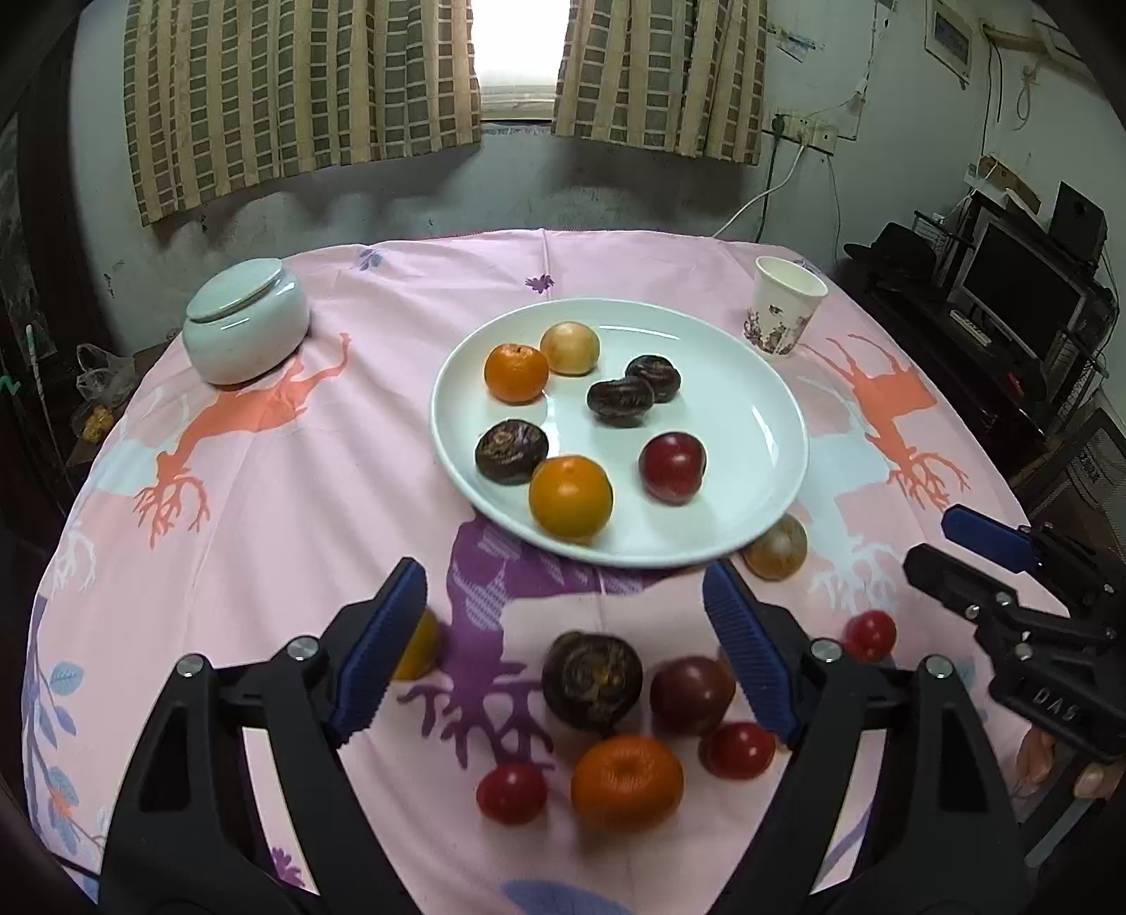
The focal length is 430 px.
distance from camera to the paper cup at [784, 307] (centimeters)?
approx. 32.4 cm
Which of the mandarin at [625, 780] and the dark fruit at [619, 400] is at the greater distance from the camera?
the dark fruit
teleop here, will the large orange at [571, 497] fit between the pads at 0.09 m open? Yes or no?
yes
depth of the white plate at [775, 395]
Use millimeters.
approx. 298 mm
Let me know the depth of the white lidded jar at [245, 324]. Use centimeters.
approx. 28.8 cm
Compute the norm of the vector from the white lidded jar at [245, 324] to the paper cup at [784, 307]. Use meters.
approx. 0.466 m
